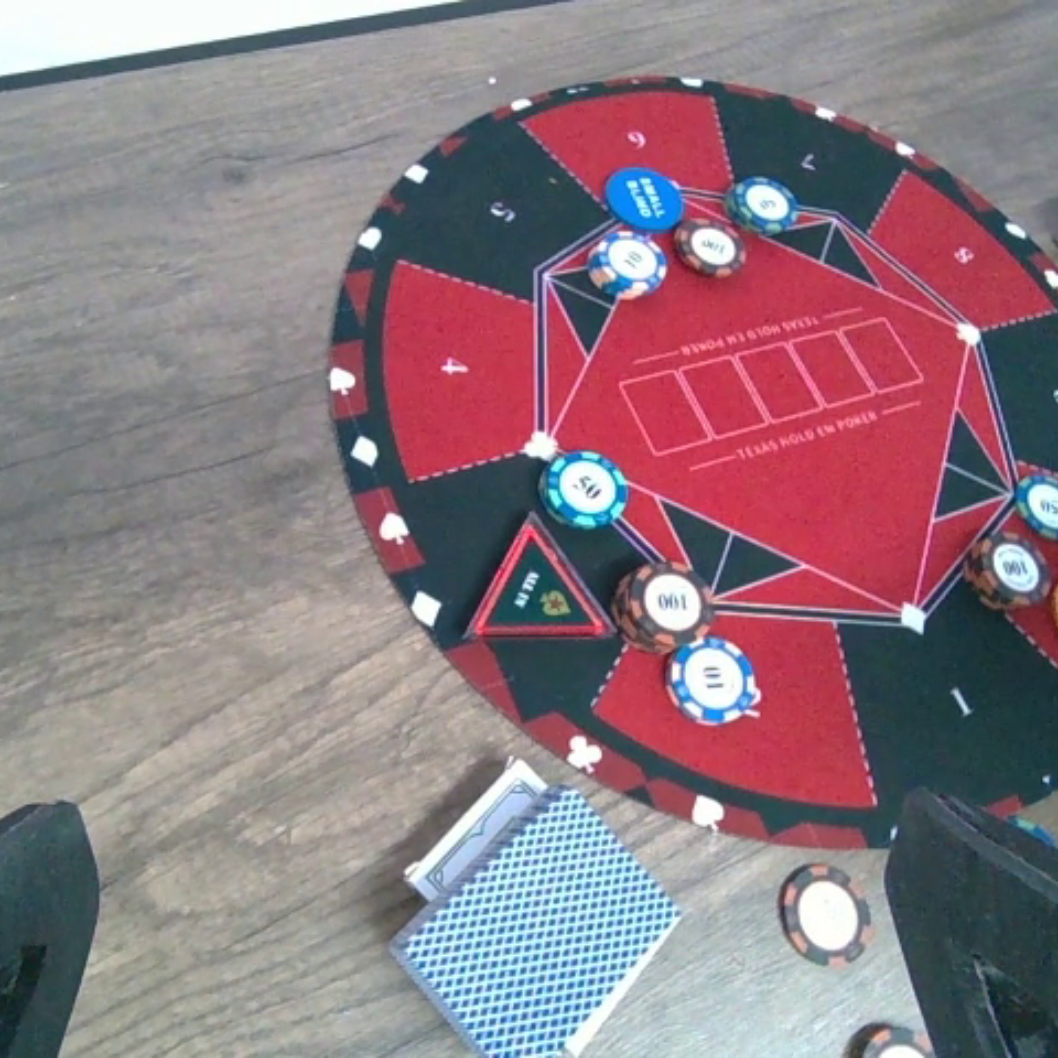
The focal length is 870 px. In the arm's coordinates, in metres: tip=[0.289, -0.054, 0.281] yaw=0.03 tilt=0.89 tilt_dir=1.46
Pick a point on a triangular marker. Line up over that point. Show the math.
Triangular marker: pixel (534, 600)
Going straight down, the gripper lands at: (379, 918)
Error right in the picture ≈ 0.066 m
Error up in the picture ≈ 0.134 m
Picture right, in the arm's axes = (cos(yaw), sin(yaw)) = (cos(0.03), sin(0.03)) = (1.000, 0.030)
Picture up, in the arm's axes = (-sin(yaw), cos(yaw)) = (-0.030, 1.000)
Move = error right × picture right + error up × picture up = 0.066 × (1.000, 0.030) + 0.134 × (-0.030, 1.000) = (0.062, 0.136) m
Target = tip + move = (0.289, -0.054) + (0.062, 0.136) = (0.351, 0.082) m
Distance to move = √(0.062² + 0.136²) = 0.149 m
Lined up to begin with (within 0.02 m)? 0.149 ≥ 0.02, so no
